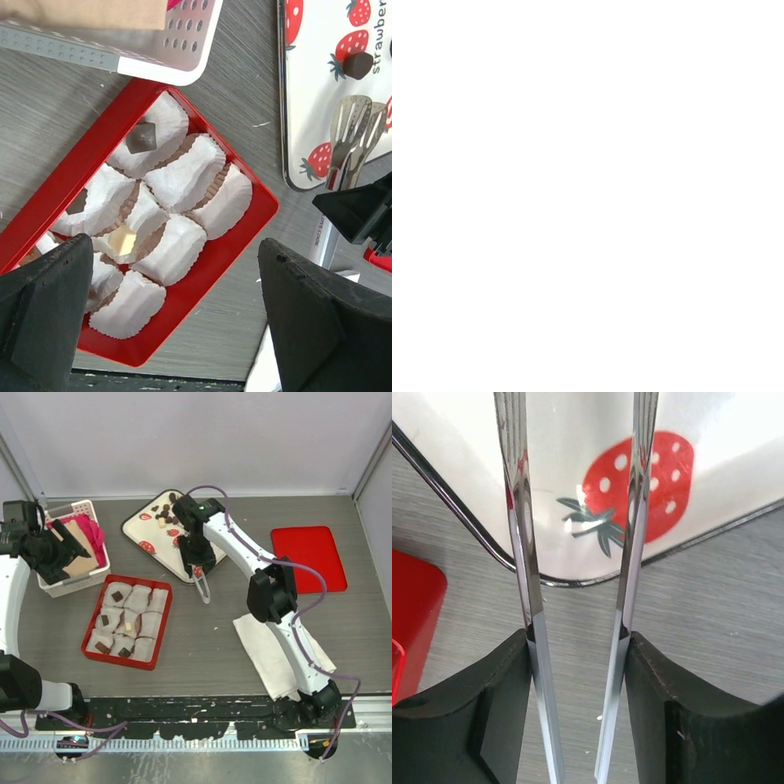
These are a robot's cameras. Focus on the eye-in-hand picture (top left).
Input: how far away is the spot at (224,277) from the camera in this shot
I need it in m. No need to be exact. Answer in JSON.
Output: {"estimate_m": 0.49}
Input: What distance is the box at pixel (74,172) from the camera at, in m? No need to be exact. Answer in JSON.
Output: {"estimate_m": 0.29}
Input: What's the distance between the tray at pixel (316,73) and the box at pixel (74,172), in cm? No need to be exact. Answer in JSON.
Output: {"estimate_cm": 30}
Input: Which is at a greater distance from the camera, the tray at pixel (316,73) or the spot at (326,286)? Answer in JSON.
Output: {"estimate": "tray at pixel (316,73)"}
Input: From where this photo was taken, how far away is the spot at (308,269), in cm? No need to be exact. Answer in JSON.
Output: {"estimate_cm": 10}
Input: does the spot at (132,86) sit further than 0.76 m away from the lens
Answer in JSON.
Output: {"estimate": false}
